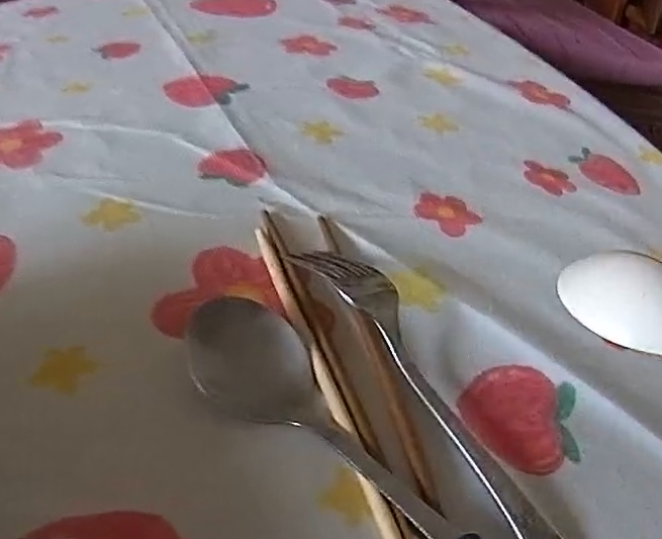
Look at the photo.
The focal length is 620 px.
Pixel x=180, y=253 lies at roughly 0.265 meters from the camera.
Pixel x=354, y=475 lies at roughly 0.195 meters from the camera.
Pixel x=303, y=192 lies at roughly 0.310 meters from the camera.
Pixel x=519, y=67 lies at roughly 0.510 meters from the camera.
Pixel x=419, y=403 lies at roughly 0.222 meters from the camera.
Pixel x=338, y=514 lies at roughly 0.184 meters from the camera.
